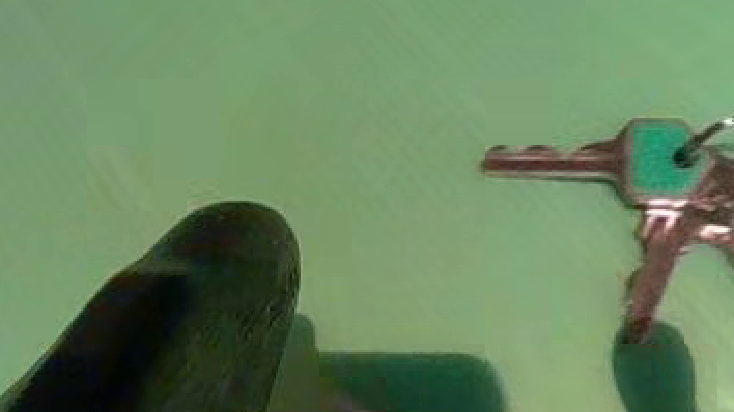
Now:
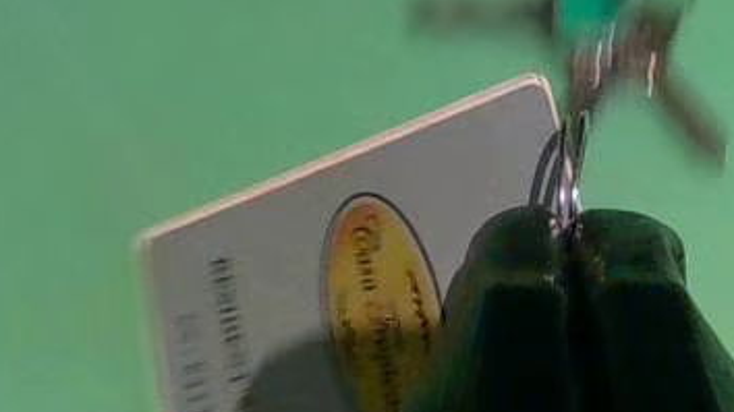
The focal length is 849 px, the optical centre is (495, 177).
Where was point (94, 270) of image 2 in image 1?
hidden
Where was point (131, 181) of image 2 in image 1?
hidden
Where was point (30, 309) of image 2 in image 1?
out of view
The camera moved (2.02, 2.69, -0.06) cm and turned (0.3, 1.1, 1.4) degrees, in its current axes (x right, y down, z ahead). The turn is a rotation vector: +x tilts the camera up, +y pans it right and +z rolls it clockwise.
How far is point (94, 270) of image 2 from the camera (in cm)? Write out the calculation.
Match in image 1: hidden, so can't triangulate
Estimated depth ≈ 16.4 cm
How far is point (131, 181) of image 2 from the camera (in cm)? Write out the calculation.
Match in image 1: hidden, so can't triangulate
Estimated depth ≈ 17.3 cm
